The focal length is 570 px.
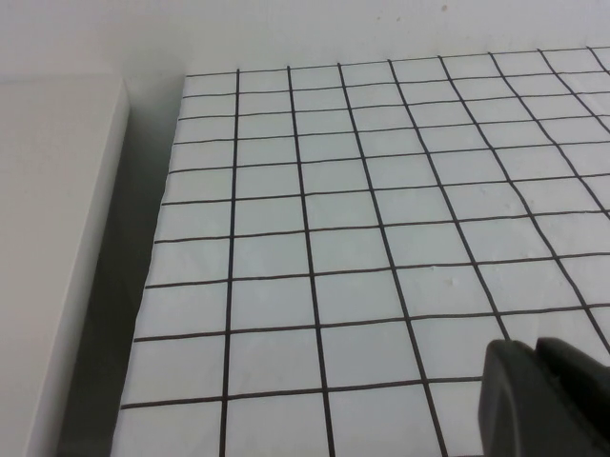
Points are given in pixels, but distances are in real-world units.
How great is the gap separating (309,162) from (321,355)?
18.9 cm

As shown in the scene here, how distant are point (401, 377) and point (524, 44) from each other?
43.4cm

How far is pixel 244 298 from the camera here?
0.341 metres

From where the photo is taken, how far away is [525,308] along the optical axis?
1.065 feet

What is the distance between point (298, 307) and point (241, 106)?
0.259 metres

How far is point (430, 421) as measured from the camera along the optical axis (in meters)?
0.273

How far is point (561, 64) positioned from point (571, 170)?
7.38 inches

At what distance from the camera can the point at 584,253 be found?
0.356 meters

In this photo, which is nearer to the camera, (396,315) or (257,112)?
(396,315)

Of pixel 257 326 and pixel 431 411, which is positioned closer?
pixel 431 411

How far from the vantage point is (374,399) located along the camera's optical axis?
11.18 inches

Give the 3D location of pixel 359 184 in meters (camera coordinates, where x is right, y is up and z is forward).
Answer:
(0.040, 0.035, 0.425)

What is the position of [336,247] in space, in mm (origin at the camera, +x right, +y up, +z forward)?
(20, -11, 372)

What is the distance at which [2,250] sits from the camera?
0.386 meters

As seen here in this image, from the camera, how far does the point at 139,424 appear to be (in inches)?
11.01

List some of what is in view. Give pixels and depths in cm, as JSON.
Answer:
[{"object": "white flat ledge", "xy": [57, 239], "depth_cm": 39.3}]

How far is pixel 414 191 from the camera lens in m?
0.415

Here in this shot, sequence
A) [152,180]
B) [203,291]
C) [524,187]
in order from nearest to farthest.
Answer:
1. [203,291]
2. [524,187]
3. [152,180]
